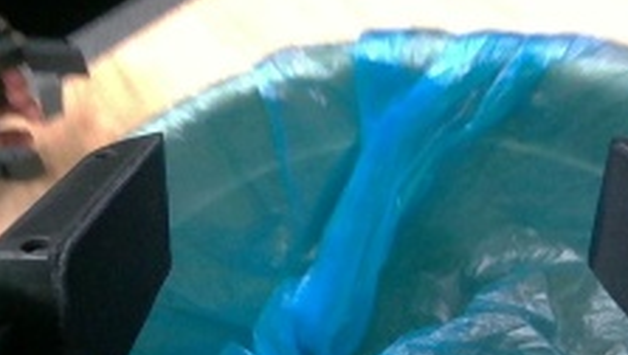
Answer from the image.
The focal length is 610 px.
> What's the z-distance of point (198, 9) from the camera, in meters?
0.534 meters
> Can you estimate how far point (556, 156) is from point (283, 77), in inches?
2.9 inches
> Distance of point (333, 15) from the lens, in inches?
18.6 inches
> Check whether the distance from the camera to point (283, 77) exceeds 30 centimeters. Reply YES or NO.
NO
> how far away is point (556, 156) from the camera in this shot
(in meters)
0.158 meters
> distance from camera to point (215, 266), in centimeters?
20.1 centimeters
